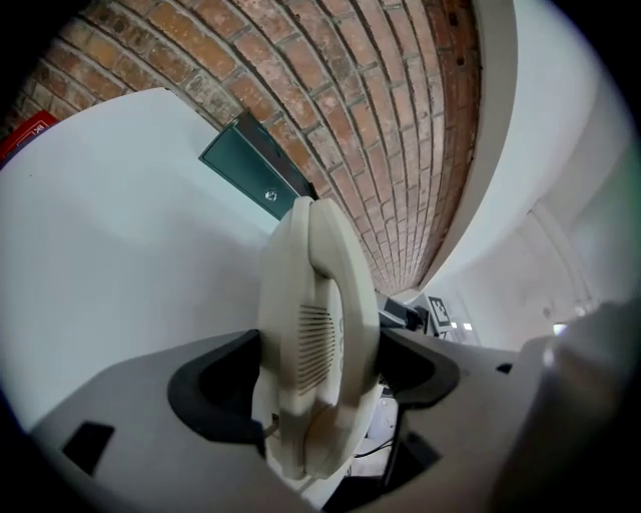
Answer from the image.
I'd like the distance from the camera to the surface at (427, 298). Report lengths in millimetres. Format: JSON
Answer: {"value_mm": 202}
Okay, the surface at (263, 187) versus the surface at (359, 202): which one's closer to the camera? Format: JSON
Answer: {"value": "surface at (263, 187)"}
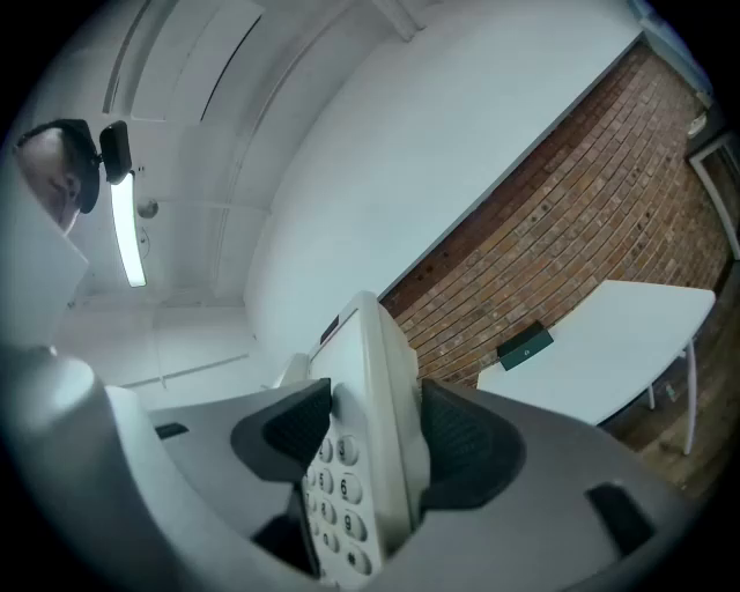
I'd like the distance from the camera to the surface at (238, 322). Report lengths in millimetres. Format: JSON
Answer: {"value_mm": 2350}
Okay, the surface at (257, 212) versus the surface at (236, 160): which one's closer to the camera? Format: JSON
Answer: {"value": "surface at (236, 160)"}
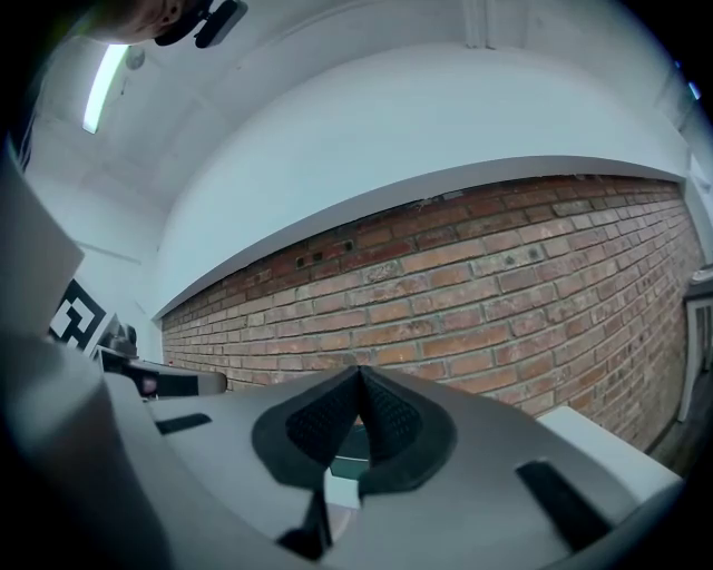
I'd like the distance from the camera to the surface at (420, 226). Report lengths in millimetres. Format: JSON
Answer: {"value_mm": 478}
Okay, the surface at (303, 182) versus the surface at (472, 174): which one's closer to the camera? Format: JSON
Answer: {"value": "surface at (472, 174)"}
